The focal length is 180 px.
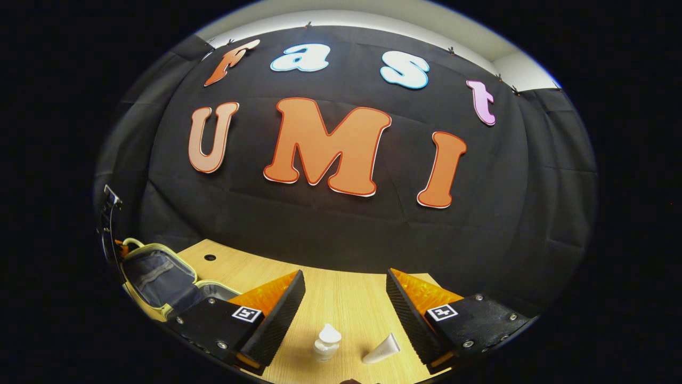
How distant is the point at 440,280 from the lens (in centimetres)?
66.2

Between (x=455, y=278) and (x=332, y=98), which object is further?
(x=455, y=278)

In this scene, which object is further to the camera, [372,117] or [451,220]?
[451,220]

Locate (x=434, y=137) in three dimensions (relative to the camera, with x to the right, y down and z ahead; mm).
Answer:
(296, -253, 448)

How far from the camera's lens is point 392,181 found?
1.634ft

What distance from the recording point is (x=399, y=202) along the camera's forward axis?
1.716ft

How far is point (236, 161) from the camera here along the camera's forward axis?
0.49 m

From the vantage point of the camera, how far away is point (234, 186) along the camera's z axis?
1.701ft

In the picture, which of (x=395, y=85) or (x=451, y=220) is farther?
(x=451, y=220)

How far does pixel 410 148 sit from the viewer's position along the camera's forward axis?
1.512 feet

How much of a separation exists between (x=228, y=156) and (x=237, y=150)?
42mm

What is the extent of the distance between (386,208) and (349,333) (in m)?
0.44

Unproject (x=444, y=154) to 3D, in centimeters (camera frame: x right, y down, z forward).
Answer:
(33.4, -19.5, 46.5)

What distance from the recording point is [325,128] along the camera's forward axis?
0.45 m

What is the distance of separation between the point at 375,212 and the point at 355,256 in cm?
20.4

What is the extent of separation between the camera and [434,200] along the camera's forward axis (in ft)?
1.70

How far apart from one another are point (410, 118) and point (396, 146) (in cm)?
11.6
